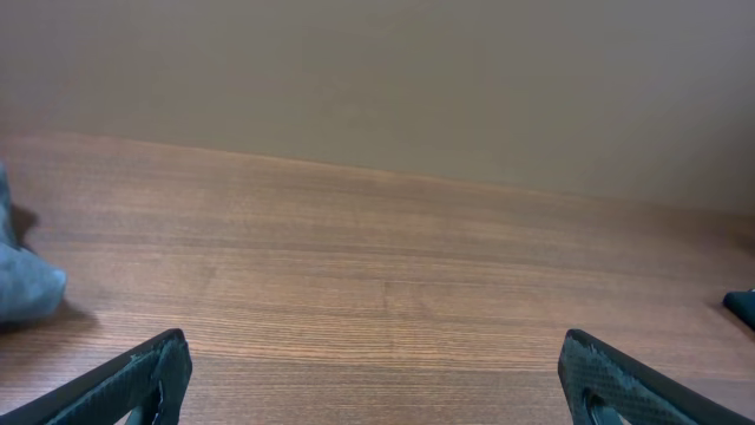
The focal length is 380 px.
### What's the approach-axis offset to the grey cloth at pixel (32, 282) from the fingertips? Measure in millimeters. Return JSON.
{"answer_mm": 134}

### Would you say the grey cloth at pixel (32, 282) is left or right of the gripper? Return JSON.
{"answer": "left"}

